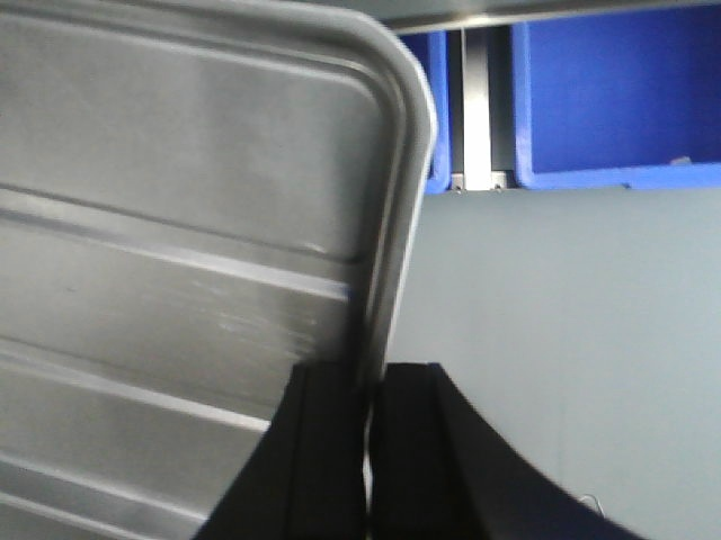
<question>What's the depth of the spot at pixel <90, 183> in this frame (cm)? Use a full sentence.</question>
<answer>The distance between the lens and the spot at pixel <90, 183> is 12.9 cm.</answer>
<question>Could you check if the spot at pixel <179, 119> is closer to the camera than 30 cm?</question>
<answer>Yes</answer>
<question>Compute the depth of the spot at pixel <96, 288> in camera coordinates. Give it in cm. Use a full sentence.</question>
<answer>Looking through the camera, the spot at pixel <96, 288> is about 13.7 cm away.</answer>
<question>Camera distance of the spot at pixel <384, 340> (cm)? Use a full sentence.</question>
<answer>The estimated depth of the spot at pixel <384, 340> from the camera is 11.7 cm.</answer>
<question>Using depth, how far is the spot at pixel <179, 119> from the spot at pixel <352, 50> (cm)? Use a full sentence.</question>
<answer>The spot at pixel <179, 119> and the spot at pixel <352, 50> sit about 3.9 cm from each other.</answer>
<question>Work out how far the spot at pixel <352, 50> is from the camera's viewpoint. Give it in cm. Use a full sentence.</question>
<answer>The estimated depth of the spot at pixel <352, 50> from the camera is 10.7 cm.</answer>
